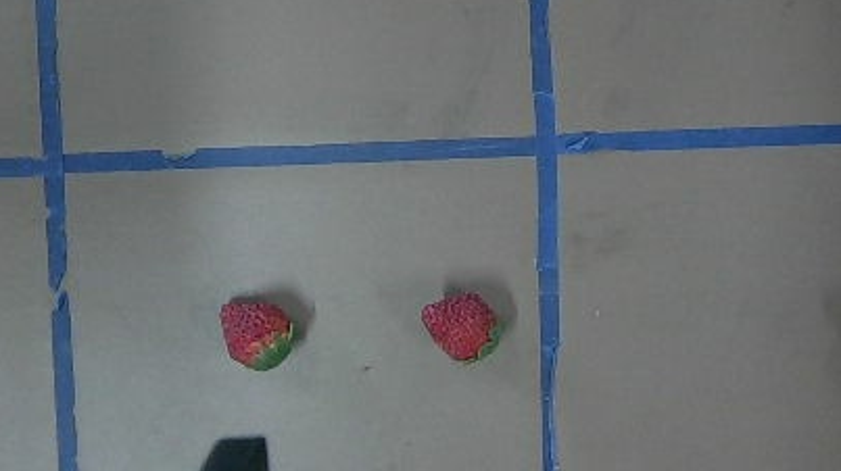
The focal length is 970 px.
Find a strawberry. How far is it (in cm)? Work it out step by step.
Pixel: (462, 324)
Opposite edges: (445, 298), (483, 355)
Size in the image = √((483 - 445)² + (355 - 298)²) = 69 px
Physical size ≈ 3.2 cm
Distance from the camera = focal length × physical size / size in the image = 970 × 3.2 / 69 = 45.0 cm
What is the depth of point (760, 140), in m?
0.480
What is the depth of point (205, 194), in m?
0.478
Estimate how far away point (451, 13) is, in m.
0.475
